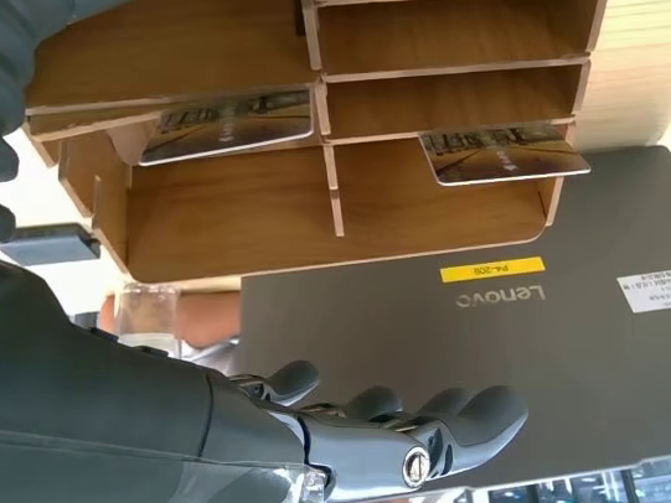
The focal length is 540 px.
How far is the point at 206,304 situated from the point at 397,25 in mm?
520

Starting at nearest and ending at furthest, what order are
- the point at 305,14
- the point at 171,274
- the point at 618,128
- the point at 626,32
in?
1. the point at 305,14
2. the point at 171,274
3. the point at 626,32
4. the point at 618,128

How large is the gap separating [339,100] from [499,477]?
22.6 centimetres

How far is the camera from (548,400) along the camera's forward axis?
0.321 metres

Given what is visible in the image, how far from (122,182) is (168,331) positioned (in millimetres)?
345

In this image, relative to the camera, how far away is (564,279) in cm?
37.3

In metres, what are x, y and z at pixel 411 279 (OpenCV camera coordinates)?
(0.056, 0.021, 0.386)

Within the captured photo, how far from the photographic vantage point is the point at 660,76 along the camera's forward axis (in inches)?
14.64

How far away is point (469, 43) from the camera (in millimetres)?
200

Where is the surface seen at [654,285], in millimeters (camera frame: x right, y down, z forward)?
(227, 24, 362)

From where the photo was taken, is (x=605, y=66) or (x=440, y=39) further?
(x=605, y=66)

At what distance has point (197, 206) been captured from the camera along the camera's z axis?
26.5 centimetres

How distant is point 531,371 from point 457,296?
0.237 feet

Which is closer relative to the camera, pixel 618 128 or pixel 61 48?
pixel 61 48

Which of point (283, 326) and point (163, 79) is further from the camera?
point (283, 326)

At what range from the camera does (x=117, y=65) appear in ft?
0.670

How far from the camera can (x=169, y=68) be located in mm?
202

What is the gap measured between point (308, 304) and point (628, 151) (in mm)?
307

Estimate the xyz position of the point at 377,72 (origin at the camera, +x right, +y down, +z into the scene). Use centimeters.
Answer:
(1.6, -6.5, 19.5)

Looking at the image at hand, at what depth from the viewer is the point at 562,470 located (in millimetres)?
295

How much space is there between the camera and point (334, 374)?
0.348 meters

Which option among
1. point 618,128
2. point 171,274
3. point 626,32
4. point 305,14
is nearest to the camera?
point 305,14

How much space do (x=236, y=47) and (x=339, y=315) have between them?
21.2 cm
